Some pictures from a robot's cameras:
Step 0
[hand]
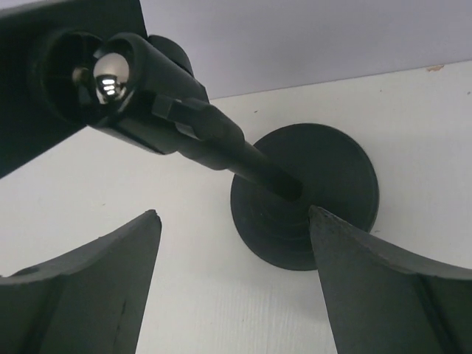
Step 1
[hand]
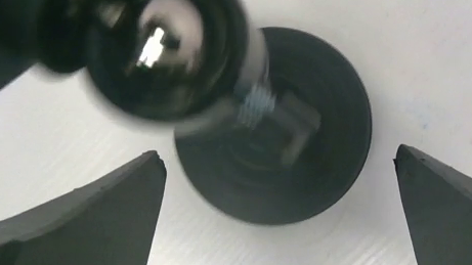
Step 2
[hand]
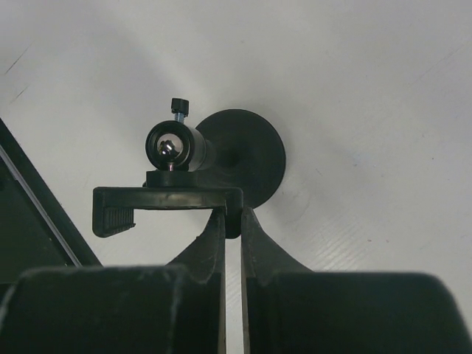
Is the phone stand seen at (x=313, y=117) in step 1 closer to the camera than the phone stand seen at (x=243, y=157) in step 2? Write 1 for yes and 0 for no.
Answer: 1
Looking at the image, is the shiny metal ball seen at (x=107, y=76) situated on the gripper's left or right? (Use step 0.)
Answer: left
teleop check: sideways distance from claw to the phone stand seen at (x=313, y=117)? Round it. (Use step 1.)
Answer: 2 centimeters right
